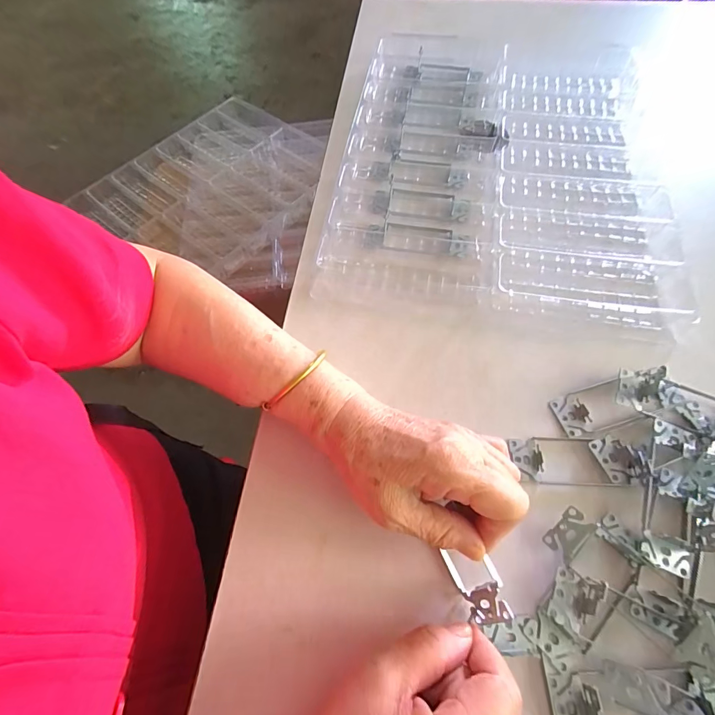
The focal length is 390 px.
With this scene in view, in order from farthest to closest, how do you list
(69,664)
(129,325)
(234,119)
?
1. (234,119)
2. (129,325)
3. (69,664)

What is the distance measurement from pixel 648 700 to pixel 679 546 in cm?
9.4

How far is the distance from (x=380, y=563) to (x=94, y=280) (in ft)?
0.889

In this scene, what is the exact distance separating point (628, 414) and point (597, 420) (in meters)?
0.027

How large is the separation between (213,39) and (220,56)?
7.37 inches

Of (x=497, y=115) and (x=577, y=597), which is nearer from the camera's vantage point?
(x=577, y=597)

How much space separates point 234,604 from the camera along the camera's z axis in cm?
27.3

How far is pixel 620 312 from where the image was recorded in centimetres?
36.2

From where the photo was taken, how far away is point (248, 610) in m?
0.271

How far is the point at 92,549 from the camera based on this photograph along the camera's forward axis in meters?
0.199

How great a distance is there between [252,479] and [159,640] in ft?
0.467

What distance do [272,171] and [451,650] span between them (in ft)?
2.581

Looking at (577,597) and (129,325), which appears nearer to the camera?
(577,597)

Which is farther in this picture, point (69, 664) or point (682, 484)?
point (682, 484)

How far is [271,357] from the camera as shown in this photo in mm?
294

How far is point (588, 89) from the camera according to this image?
0.502 metres

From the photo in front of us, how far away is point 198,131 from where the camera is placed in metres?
0.812

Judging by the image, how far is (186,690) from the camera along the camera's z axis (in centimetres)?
30.9

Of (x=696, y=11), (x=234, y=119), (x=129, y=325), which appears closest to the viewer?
(x=129, y=325)

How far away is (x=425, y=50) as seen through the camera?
53.4 cm

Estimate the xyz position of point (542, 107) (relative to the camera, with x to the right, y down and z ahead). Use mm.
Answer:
(238, -320, 501)

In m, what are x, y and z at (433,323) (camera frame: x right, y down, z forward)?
(0.072, -0.032, 0.369)

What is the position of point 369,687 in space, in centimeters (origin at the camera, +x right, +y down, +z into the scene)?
(0.7, 17.2, 20.4)
